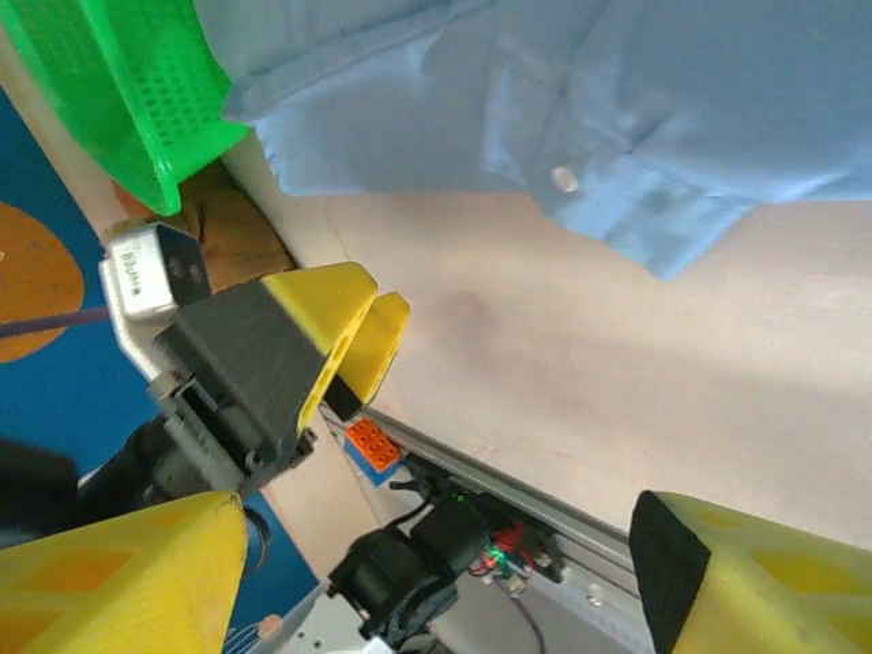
finger-to-blue shirt at 681,96 gap - 15.0 centimeters
